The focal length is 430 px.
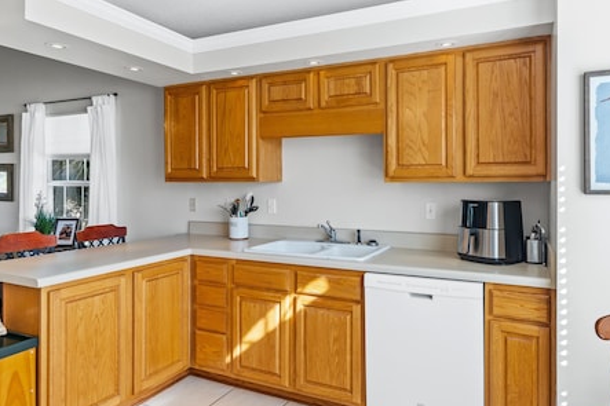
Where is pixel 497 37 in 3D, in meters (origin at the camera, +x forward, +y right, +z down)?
(2.21, 1.06, -0.90)

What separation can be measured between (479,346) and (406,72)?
1609mm

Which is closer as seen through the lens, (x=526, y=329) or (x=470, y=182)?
(x=526, y=329)

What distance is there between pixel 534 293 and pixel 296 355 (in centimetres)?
143

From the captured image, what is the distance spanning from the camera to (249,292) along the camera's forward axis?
2.86m

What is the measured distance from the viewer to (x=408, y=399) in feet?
7.67

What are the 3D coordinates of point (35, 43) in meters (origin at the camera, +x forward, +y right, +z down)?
(2.49, -1.50, -0.90)

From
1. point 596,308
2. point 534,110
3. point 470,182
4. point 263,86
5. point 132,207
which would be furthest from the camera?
point 132,207

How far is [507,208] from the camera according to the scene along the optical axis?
2.30 m

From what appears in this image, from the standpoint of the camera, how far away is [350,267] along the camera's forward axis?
2.49 metres

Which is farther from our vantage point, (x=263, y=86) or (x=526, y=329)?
(x=263, y=86)

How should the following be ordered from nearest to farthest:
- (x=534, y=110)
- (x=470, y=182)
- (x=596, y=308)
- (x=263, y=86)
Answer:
(x=596, y=308), (x=534, y=110), (x=470, y=182), (x=263, y=86)

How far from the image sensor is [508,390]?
6.91 feet

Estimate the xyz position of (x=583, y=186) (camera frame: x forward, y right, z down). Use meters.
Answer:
(1.77, 1.22, -0.07)

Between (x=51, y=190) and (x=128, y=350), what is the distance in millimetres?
2979

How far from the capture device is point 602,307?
5.79 ft

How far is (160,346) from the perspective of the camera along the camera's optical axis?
2.93 m

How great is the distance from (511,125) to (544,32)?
1.67 ft

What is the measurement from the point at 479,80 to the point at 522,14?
40 centimetres

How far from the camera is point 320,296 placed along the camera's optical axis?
102 inches

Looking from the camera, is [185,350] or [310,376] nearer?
[310,376]

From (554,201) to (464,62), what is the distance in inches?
37.1

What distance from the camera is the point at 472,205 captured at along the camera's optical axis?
93.9 inches
